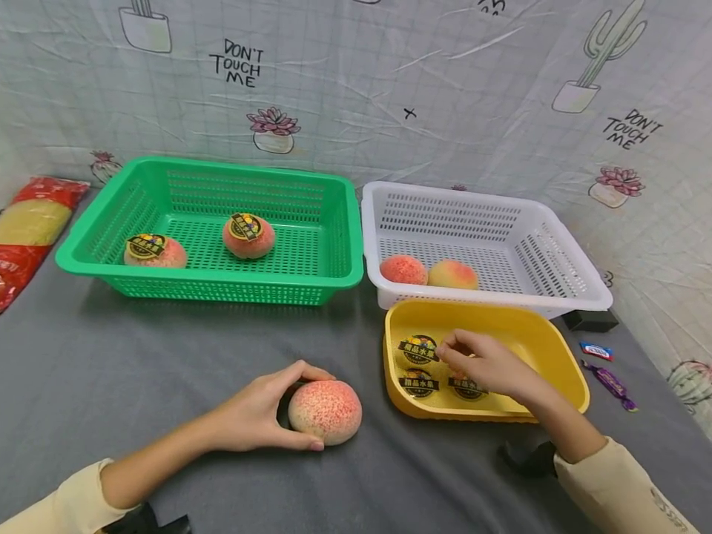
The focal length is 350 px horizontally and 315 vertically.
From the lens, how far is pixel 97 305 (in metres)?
0.458

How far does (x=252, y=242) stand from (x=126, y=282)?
0.549ft

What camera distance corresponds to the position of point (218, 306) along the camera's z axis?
0.488 m

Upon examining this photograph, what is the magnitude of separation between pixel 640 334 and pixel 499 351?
1.352 ft

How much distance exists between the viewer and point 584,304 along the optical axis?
487mm

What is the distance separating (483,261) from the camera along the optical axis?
0.663 meters

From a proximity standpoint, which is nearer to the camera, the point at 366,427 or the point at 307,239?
the point at 366,427

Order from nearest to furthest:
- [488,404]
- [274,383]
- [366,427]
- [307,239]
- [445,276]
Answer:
[274,383] → [366,427] → [488,404] → [445,276] → [307,239]

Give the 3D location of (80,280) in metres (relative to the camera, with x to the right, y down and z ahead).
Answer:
(-0.383, 0.021, 0.478)

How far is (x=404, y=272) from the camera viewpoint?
503mm

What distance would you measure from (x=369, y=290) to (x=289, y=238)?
0.569 ft

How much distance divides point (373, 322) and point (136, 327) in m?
0.315

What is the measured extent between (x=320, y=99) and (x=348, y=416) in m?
0.487

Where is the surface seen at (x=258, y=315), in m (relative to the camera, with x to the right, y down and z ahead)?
(-0.137, 0.076, 0.487)

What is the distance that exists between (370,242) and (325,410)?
0.249 metres

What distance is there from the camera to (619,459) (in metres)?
0.300

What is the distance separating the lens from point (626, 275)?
63.3 centimetres

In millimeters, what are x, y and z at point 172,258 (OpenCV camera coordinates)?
(-245, -13, 463)

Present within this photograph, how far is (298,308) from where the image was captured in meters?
0.510

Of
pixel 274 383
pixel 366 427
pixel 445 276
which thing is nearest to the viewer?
pixel 274 383

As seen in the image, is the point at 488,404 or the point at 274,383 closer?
the point at 274,383

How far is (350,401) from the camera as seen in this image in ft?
1.171

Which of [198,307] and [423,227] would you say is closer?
[198,307]
